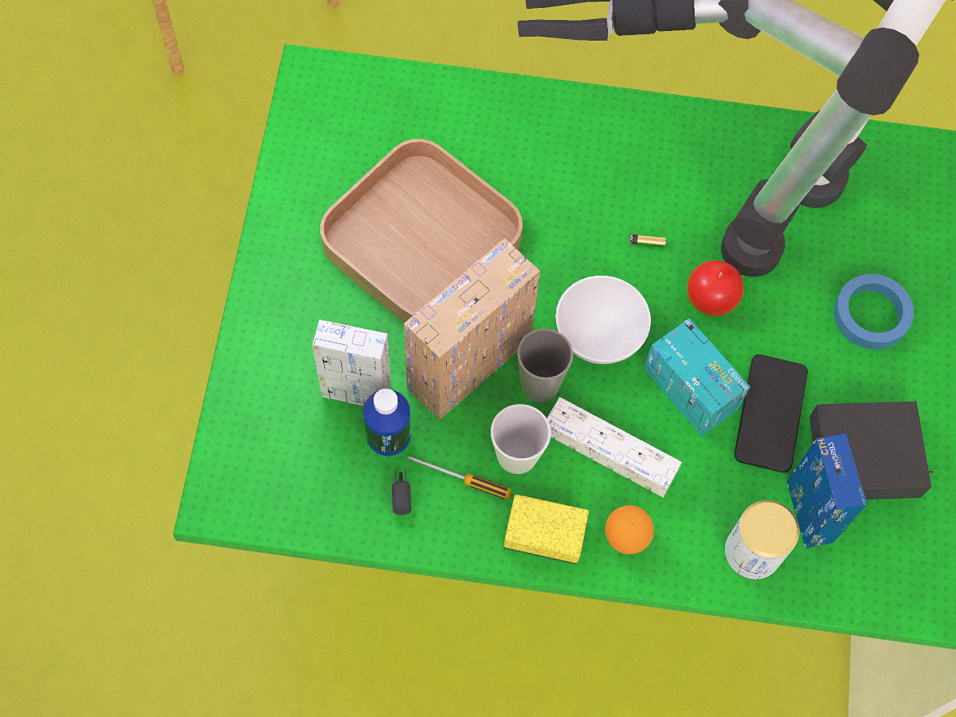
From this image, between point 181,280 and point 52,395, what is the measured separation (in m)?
0.345

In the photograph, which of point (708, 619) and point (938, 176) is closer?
point (938, 176)

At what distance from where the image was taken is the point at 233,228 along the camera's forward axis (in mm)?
3054

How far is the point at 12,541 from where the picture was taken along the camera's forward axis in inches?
109.28

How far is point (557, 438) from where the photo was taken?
195.7cm

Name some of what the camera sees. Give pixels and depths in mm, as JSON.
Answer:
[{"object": "bottle", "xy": [387, 422], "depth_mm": 1860}, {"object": "box", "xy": [826, 491], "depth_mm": 1790}]

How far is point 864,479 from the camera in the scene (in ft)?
6.246

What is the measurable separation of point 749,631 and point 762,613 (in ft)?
2.947

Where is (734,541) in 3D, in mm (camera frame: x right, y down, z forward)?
(323, 230, 1842)

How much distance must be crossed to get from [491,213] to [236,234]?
1087 mm

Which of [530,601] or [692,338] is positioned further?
[530,601]

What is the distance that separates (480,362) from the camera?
75.53 inches

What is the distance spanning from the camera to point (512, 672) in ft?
8.866

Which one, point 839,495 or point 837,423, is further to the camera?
point 837,423

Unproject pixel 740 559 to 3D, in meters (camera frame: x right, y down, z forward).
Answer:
(0.331, 0.254, 1.851)

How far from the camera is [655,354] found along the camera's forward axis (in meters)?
1.943

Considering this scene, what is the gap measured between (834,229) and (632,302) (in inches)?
12.97

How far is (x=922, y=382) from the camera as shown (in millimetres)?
2012
